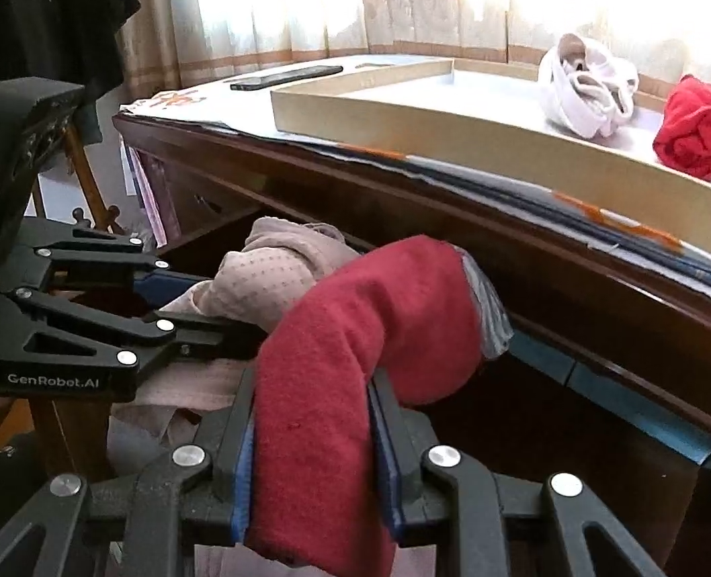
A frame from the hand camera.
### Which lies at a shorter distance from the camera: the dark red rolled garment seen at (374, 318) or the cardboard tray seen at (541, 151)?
the dark red rolled garment

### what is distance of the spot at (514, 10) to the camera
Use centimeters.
52.6cm

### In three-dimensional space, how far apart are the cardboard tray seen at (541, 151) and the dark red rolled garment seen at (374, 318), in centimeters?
9.9cm

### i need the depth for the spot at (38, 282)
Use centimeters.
12.7cm

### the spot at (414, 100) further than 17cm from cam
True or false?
true

